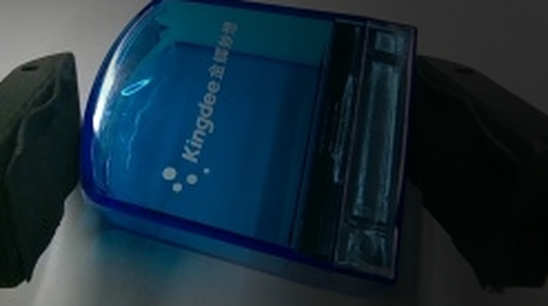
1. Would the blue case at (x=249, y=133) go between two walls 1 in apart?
Nope.
